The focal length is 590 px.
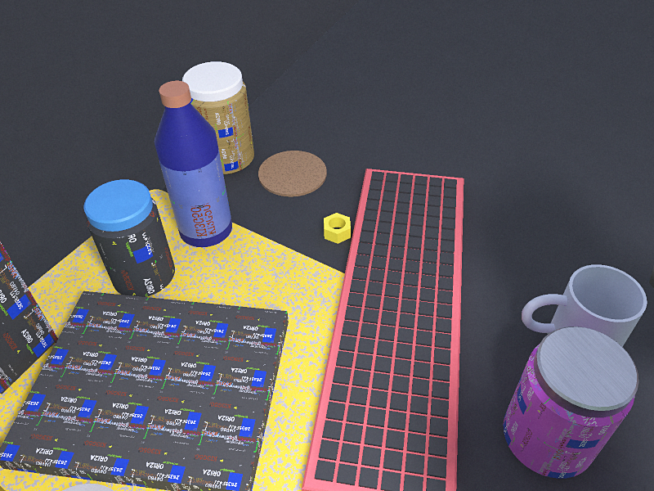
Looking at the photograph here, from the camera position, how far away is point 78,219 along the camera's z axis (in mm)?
1698

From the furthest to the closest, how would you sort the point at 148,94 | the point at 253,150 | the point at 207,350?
1. the point at 148,94
2. the point at 253,150
3. the point at 207,350

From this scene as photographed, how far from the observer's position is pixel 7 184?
1.809 metres

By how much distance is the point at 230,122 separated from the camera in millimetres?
755

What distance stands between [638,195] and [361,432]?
50.4 centimetres

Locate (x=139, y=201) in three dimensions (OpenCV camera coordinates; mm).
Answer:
(-189, -44, 599)

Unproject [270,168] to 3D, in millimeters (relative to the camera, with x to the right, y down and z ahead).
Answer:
(-78, -106, 819)

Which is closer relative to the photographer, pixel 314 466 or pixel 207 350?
pixel 314 466

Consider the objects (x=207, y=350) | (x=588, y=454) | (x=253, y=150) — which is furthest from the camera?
(x=253, y=150)

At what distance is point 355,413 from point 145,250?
0.271m

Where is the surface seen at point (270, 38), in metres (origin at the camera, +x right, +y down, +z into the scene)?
(-0.231, -0.839, 2.415)

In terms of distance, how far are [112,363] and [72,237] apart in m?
1.182

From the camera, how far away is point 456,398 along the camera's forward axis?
56.2 centimetres

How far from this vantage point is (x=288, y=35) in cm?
243.2

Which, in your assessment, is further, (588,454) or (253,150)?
(253,150)

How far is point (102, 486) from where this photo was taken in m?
0.519

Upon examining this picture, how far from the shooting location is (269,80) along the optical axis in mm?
2196

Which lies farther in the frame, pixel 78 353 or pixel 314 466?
pixel 78 353

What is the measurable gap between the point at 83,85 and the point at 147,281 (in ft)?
5.934

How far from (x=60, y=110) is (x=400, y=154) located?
1.655 m

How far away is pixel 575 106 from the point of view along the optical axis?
917 mm

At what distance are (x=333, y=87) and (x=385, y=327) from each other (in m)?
0.492

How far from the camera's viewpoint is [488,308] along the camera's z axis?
0.652 metres
